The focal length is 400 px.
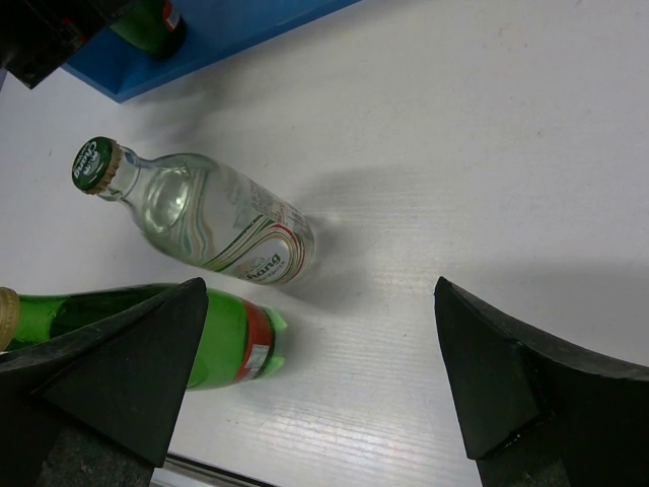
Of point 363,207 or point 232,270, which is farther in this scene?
point 363,207

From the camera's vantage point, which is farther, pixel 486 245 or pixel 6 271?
pixel 6 271

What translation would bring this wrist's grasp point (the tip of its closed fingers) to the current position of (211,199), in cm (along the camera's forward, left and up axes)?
(5.0, 5.6, 4.0)

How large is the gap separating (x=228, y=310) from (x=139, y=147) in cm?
28.5

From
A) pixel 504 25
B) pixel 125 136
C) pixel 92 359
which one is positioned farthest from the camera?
pixel 125 136

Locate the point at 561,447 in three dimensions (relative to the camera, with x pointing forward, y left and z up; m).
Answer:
(0.066, -0.038, -0.035)

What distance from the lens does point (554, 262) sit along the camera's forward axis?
0.767 ft

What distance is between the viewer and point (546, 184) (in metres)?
0.25

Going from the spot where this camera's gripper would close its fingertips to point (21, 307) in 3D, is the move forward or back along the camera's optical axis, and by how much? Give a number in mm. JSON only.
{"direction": "forward", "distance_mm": 22}

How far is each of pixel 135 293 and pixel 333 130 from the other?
19.9 cm

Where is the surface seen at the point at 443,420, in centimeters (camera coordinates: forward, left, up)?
(23.8, -6.7, -10.7)

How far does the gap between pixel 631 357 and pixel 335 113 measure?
0.866ft

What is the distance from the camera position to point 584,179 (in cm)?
23.8

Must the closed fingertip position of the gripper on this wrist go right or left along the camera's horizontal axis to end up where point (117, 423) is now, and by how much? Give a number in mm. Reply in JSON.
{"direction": "left", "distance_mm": 44}

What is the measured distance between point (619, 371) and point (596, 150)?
0.22 meters

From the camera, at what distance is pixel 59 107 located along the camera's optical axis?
56.7cm

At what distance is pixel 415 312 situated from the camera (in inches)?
10.34

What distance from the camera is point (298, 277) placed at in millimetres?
307

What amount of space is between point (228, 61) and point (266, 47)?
0.159ft

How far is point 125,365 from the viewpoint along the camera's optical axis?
0.306ft

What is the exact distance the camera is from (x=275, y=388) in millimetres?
294

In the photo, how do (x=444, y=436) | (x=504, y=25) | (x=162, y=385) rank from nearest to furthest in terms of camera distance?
(x=162, y=385)
(x=444, y=436)
(x=504, y=25)

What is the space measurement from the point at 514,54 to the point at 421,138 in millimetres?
86

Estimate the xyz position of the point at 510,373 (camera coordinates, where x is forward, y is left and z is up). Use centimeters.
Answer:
(8.4, -3.8, -2.8)

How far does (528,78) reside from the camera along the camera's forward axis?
270 millimetres

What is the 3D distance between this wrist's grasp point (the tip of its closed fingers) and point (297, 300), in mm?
160

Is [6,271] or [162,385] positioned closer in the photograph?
[162,385]
